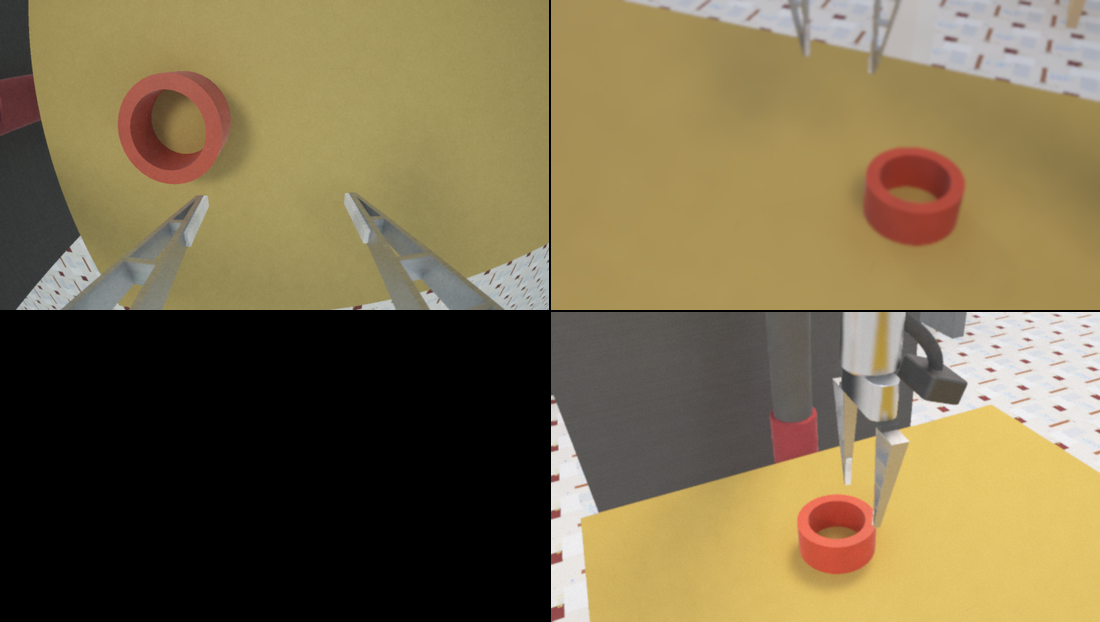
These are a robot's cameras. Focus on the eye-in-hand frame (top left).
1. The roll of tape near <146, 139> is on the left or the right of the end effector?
left
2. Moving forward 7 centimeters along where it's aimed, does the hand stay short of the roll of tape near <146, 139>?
yes
